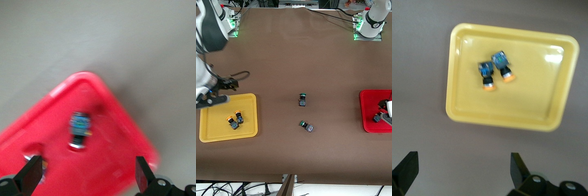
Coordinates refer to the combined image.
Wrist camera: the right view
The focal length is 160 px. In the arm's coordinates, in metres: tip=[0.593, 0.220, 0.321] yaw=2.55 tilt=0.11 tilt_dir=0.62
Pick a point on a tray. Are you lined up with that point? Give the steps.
Tray: pixel (532, 102)
Going straight down, the gripper lands at: (475, 95)
Offset right in the picture ≈ 0.170 m
Offset up in the picture ≈ -0.020 m
Picture right, in the arm's axes = (cos(yaw), sin(yaw)) = (cos(2.55), sin(2.55)) = (-0.830, 0.558)
Picture up, in the arm's axes = (-sin(yaw), cos(yaw)) = (-0.558, -0.830)
Move = offset right × picture right + offset up × picture up = 0.170 × (-0.830, 0.558) + (-0.020) × (-0.558, -0.830) = (-0.130, 0.111) m
Target = tip + move = (0.593, 0.220) + (-0.130, 0.111) = (0.463, 0.331) m
Length of the move = √((-0.130)² + 0.111²) = 0.171 m
Lined up (within 0.02 m)? 0.171 ≥ 0.02, so no
